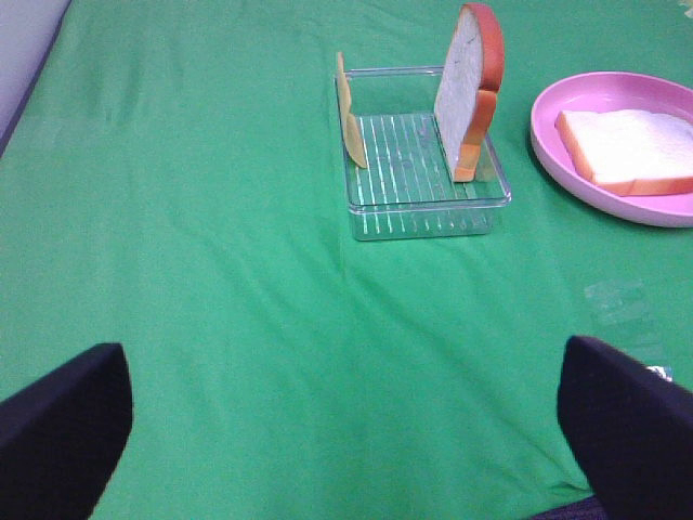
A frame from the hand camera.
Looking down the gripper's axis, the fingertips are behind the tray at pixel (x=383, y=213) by 31.7 cm.
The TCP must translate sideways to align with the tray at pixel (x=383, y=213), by 3.7 cm right.
